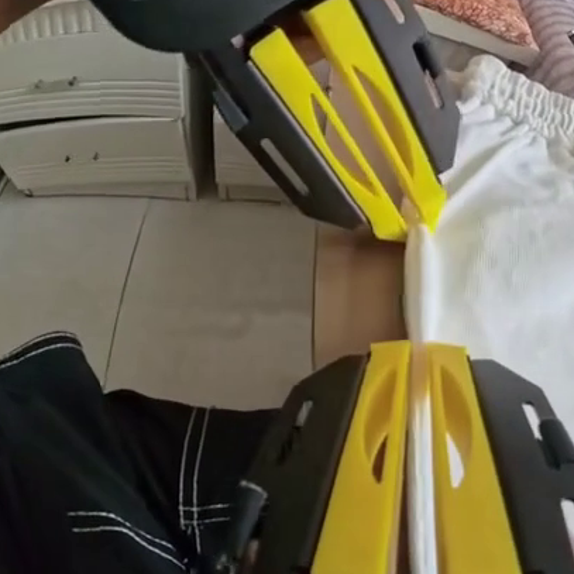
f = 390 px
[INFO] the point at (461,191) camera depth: 32.3 cm.
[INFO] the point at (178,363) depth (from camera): 116.1 cm.
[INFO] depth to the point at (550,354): 27.0 cm.
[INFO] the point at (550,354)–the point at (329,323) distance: 18.7 cm.
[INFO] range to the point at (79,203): 137.6 cm.
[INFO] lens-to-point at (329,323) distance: 29.5 cm.
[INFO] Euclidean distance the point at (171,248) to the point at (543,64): 116.9 cm.
